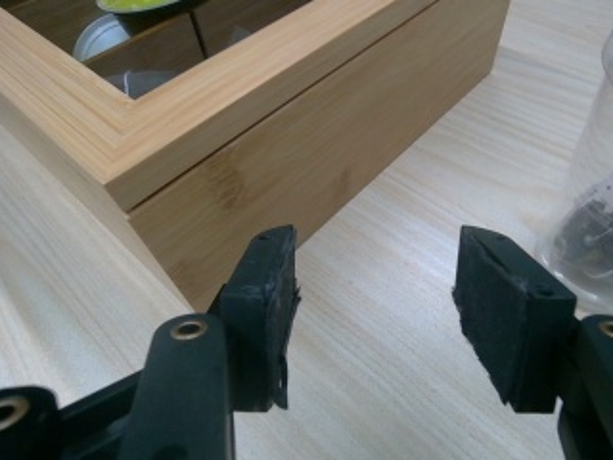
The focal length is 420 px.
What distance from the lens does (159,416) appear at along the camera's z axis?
0.171 ft

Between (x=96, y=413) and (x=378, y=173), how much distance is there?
0.573ft

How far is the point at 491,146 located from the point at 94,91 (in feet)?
0.61

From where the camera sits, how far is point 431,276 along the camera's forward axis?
0.579 feet

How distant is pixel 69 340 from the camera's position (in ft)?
0.59

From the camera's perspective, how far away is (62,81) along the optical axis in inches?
5.28

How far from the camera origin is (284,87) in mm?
132

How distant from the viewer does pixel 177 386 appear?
57mm

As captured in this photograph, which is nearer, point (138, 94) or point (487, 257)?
point (487, 257)

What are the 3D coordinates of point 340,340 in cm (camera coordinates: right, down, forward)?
(1.4, 4.4, 16.5)

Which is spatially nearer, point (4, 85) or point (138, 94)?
point (4, 85)

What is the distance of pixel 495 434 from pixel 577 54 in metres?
0.25

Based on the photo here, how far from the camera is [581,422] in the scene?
6.2 cm

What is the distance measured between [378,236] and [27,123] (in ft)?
0.46

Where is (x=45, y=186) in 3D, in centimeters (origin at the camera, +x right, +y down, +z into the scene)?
(-14.0, -2.3, 23.6)

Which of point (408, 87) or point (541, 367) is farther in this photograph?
point (408, 87)

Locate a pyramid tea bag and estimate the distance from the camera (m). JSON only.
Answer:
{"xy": [612, 230], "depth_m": 0.126}

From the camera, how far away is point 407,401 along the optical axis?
148 mm
